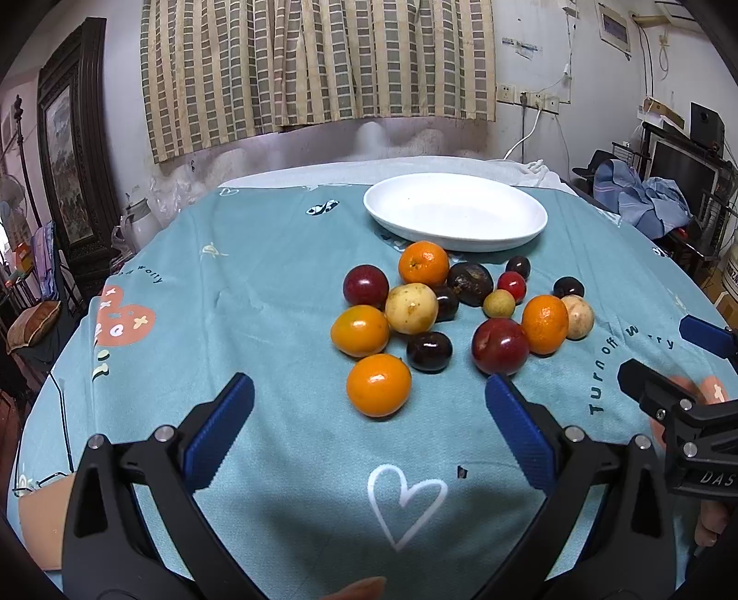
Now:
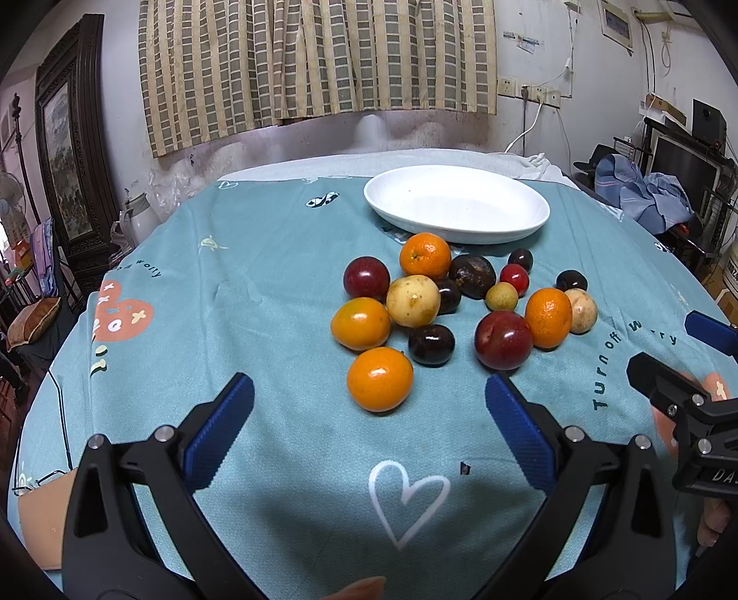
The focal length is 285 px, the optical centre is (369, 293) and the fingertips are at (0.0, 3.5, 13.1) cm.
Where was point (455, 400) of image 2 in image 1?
[452, 406]
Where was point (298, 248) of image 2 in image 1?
[299, 255]
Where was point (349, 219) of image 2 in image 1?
[349, 227]
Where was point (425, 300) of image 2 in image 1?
[423, 308]
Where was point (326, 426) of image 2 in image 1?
[326, 431]
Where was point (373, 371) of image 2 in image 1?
[372, 377]
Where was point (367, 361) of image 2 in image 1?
[366, 367]
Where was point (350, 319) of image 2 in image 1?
[350, 326]
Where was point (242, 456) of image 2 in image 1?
[244, 460]
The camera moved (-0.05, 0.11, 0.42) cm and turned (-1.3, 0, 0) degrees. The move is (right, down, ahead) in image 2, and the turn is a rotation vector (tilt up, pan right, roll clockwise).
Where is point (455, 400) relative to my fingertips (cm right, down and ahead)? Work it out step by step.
In image 1: (452, 406)
Lens distortion: small
Corrected for the turn = (452, 406) rotated by (1.3, 0, 0) degrees = (451, 399)
Parallax in x = 451 − 455 = -4 px, too small to triangulate
Depth ≈ 16.5 cm
Right of the camera ≈ 5.5 cm
Down from the camera ≈ 6.8 cm
Offset = (right, down, depth) − fingertips = (5.5, 6.8, 16.5) − (0.0, 3.5, 13.1) = (5.5, 3.3, 3.4) cm
Between the fingers? no
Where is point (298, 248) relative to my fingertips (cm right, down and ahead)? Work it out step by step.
In image 1: (299, 255)
Lens distortion: small
Corrected for the turn = (299, 255) rotated by (1.3, 0, 0) degrees = (299, 248)
Parallax in x = 299 − 298 = 1 px, too small to triangulate
Depth ≈ 31.7 cm
Right of the camera ≈ -8.1 cm
Down from the camera ≈ -5.2 cm
Offset = (right, down, depth) − fingertips = (-8.1, -5.2, 31.7) − (0.0, 3.5, 13.1) = (-8.1, -8.7, 18.6) cm
Between the fingers? no
